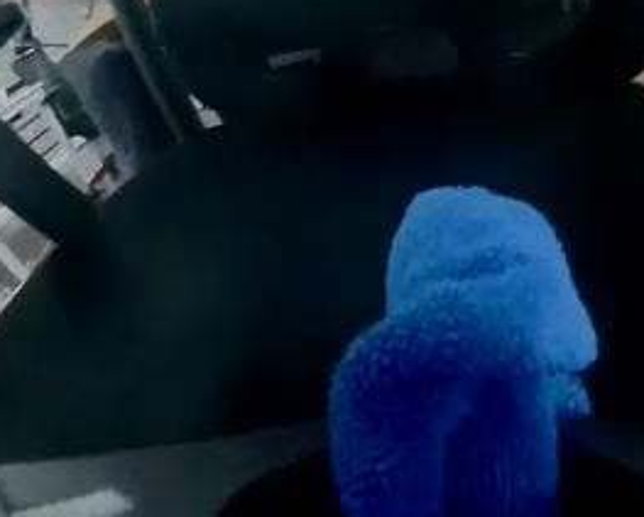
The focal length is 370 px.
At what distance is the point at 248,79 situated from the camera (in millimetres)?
379

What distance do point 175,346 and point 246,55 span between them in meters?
0.273

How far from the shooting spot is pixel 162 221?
1.112 feet

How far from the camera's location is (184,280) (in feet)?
0.933

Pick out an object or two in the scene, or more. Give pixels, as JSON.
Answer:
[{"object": "bunched cloth", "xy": [459, 358]}, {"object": "seat", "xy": [287, 256]}]

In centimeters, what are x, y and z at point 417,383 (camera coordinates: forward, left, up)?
(6.1, -1.5, -2.2)

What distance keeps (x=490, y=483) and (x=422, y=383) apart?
0.024 meters

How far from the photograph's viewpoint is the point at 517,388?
57 millimetres

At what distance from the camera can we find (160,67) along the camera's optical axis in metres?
0.534

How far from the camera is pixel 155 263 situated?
1.019 ft

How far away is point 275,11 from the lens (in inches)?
11.64

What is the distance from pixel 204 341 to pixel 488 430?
8.43 inches

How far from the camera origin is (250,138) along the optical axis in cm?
36.6

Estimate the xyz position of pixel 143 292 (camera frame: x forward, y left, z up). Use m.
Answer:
(0.297, 0.138, -0.027)

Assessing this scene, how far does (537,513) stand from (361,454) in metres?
0.036
